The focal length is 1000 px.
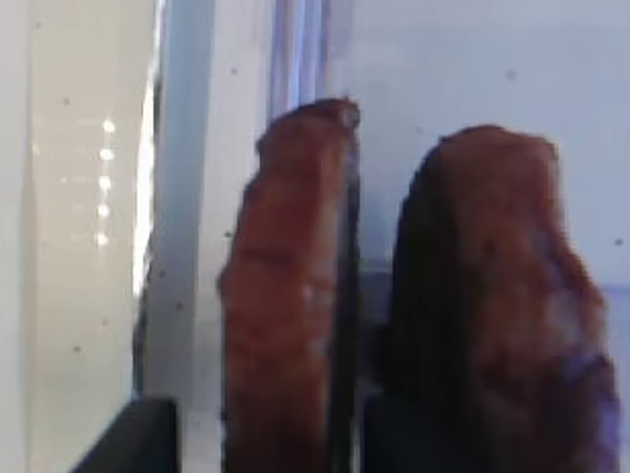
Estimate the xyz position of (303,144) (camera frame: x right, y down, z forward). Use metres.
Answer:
(-0.001, -0.012, 0.127)

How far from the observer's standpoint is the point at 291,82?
19.7cm

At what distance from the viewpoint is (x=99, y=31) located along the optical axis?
0.192m

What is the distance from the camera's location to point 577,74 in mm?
201

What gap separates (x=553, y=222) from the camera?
0.409 ft

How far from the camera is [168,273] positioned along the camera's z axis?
199 mm

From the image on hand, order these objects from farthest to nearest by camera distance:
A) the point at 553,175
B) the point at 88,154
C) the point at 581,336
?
the point at 88,154, the point at 553,175, the point at 581,336

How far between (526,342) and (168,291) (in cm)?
10.3

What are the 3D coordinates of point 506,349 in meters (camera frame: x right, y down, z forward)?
(0.021, 0.012, 0.111)

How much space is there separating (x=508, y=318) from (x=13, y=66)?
0.391 feet

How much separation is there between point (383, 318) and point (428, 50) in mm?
54

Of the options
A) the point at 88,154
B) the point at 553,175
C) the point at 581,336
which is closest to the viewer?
the point at 581,336

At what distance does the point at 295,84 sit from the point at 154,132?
0.029m

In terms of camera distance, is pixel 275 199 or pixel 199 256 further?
pixel 199 256

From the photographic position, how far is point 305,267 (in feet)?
0.365

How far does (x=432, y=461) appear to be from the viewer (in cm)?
10.0

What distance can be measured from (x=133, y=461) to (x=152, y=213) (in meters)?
0.103

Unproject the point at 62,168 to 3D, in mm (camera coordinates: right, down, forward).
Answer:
(-50, -13, 194)

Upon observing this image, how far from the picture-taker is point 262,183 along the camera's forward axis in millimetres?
122

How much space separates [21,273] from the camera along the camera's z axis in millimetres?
195

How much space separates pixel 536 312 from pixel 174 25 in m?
0.108

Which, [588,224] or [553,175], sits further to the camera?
[588,224]

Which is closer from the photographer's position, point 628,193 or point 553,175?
point 553,175
